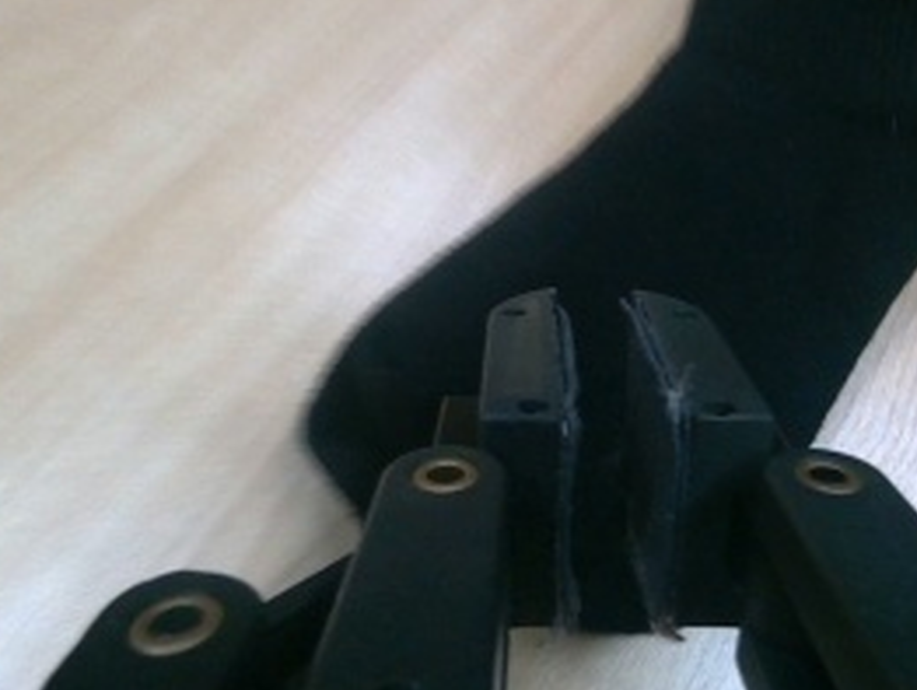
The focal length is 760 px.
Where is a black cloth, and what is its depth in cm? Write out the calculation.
Location: (761, 201)
Endpoints: (597, 142), (848, 365)
Apparent size = sqrt((848 - 597)**2 + (365 - 142)**2) = 336 px
True size ~ 8.4 cm
Depth = focal length * true size / apparent size = 760 * 8.4 / 336 = 19.0 cm
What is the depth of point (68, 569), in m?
0.144
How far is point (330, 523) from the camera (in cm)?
15.1
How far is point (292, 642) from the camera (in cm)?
6.3
